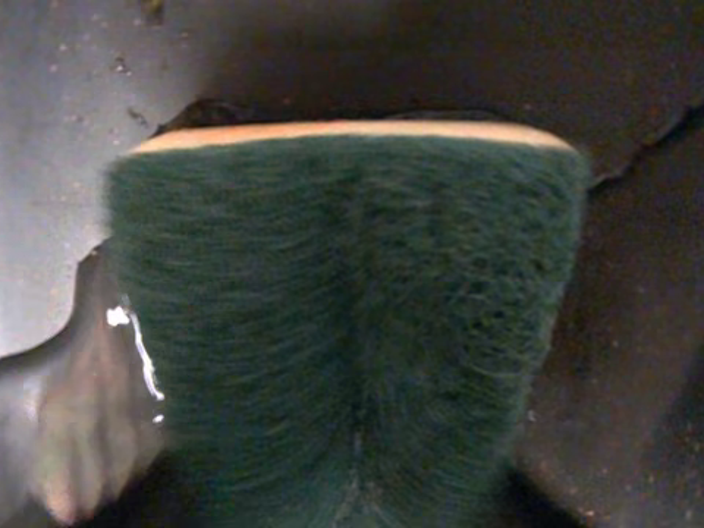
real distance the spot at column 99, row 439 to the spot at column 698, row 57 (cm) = 13.5
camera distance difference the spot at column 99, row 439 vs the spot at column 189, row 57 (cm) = 2.6
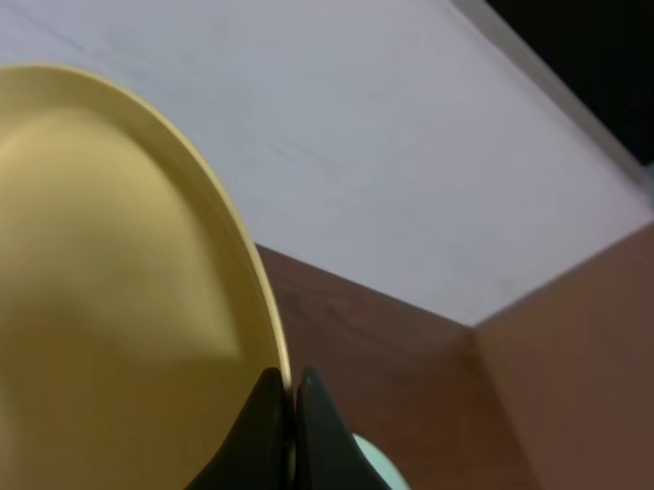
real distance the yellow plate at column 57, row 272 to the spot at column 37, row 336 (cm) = 2.3
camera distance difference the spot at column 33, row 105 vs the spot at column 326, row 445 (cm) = 6.4
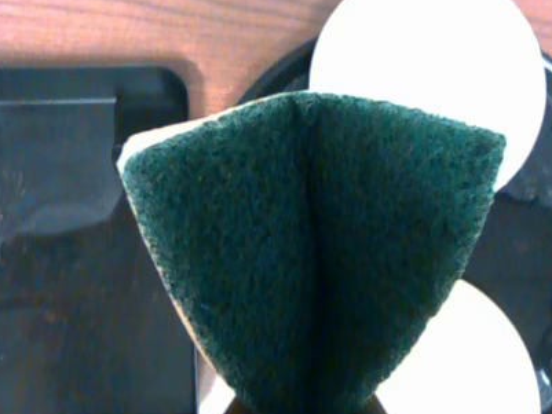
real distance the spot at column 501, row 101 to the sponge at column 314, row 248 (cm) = 33.6
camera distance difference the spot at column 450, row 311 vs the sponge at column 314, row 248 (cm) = 25.4
